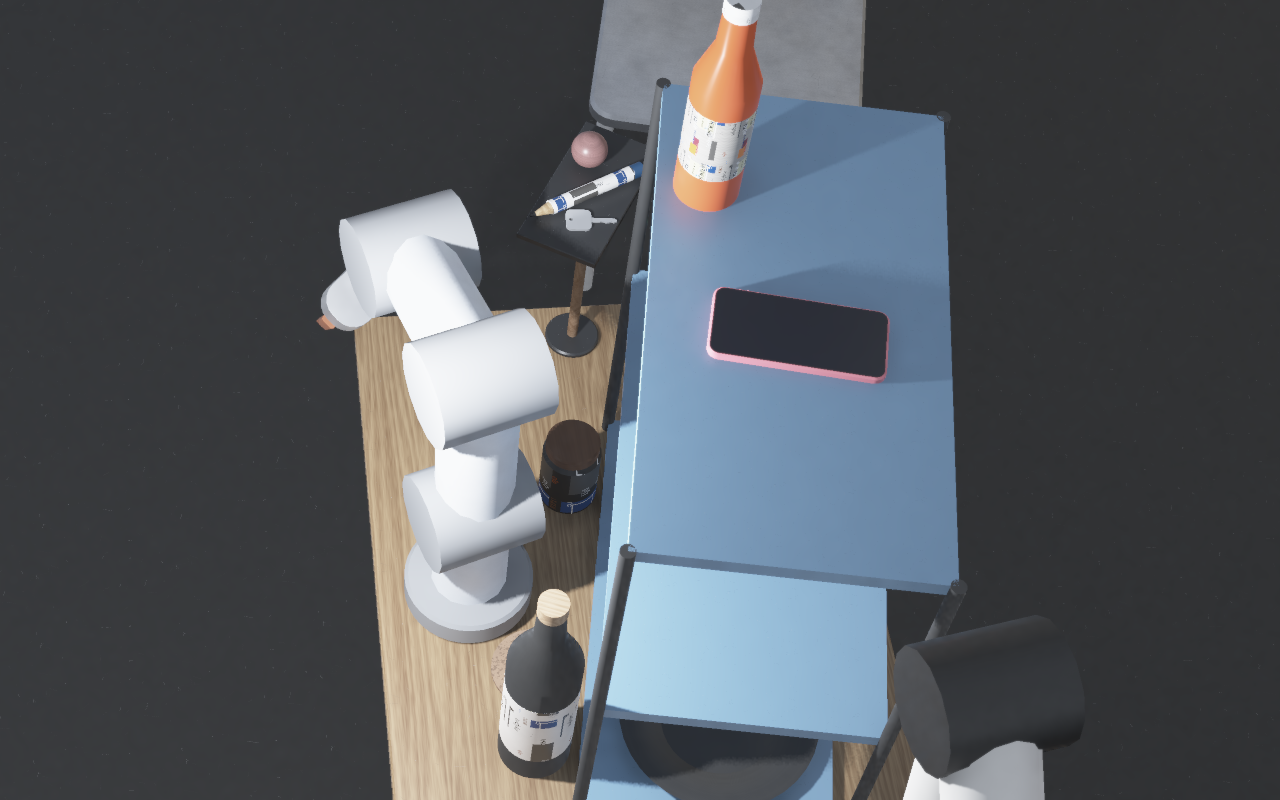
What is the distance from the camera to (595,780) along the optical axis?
6.815ft

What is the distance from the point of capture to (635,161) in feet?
7.31

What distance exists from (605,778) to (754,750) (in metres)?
0.16

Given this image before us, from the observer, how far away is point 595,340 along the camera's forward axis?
2.40 meters

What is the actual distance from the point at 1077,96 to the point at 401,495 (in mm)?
2200

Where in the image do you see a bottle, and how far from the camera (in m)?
(541, 692), 1.933 m

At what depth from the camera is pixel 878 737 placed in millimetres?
1830

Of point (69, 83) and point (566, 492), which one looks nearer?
point (566, 492)

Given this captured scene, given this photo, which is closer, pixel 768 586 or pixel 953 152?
pixel 768 586

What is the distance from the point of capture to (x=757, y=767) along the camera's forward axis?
2.10m

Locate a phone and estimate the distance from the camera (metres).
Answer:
(798, 335), 1.719 metres

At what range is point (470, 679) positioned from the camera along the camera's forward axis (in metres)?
2.14

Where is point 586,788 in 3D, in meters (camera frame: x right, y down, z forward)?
(-0.051, 0.372, 1.943)

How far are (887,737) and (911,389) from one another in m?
0.33

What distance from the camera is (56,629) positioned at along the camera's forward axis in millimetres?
3125

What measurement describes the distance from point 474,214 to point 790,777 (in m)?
1.81

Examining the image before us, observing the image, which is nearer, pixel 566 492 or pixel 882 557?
pixel 882 557

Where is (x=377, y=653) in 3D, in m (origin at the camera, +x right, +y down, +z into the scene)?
(-0.408, 0.394, 3.159)

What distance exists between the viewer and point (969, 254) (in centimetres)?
375.1
